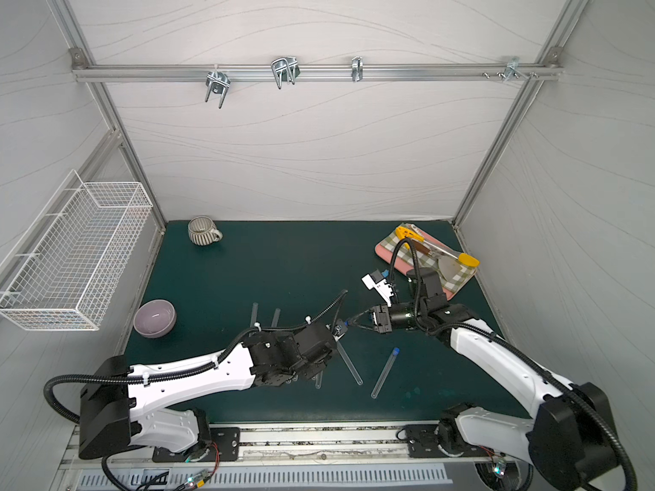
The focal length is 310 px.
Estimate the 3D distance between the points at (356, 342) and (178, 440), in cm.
51.7
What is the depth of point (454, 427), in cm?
65.7
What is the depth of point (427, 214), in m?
1.259
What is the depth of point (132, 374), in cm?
43.4
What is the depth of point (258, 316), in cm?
96.6
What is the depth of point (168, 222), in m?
1.247
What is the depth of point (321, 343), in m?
0.552
